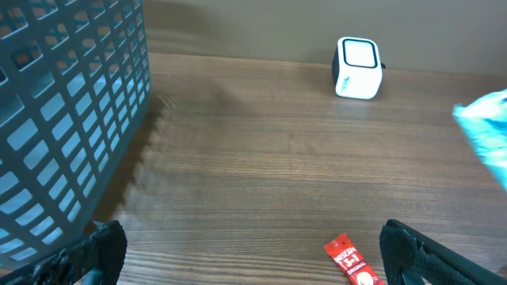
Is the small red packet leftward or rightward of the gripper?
right

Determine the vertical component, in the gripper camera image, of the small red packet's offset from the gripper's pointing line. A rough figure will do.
7 inches down

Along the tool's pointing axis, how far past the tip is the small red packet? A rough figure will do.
6 inches

